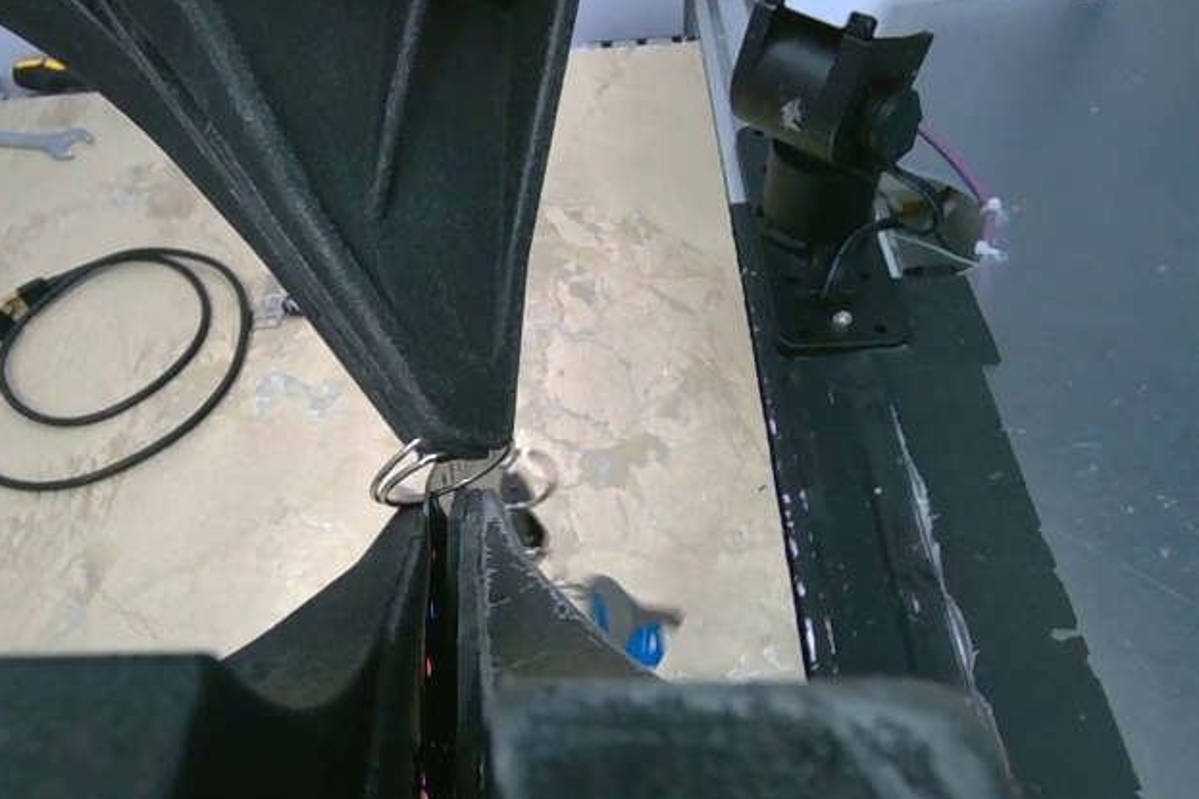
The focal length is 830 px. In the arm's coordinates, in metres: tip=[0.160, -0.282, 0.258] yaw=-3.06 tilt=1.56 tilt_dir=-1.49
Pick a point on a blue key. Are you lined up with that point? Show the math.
Blue key: at (628, 605)
Going straight down, the gripper lands at: (455, 504)
Offset right in the picture: about 0.031 m
Offset up in the picture: about 0.087 m (measured in the arm's xy plane; from this camera angle, the point appears below the landing spot)
Picture right, in the arm's axes = (cos(yaw), sin(yaw)) = (cos(-3.06), sin(-3.06)) = (-0.997, -0.082)
Picture up, in the arm's axes = (-sin(yaw), cos(yaw)) = (0.082, -0.997)
Move = offset right * picture right + offset up * picture up = 0.031 * (-0.997, -0.082) + 0.087 * (0.082, -0.997) = (-0.024, -0.089) m
Goal = tip + move = (0.160, -0.282) + (-0.024, -0.089) = (0.136, -0.371) m
Distance to move = sqrt((-0.024)^2 + (-0.089)^2) = 0.092 m
Lined up (within 0.02 m)? 0.092 >= 0.02, so no
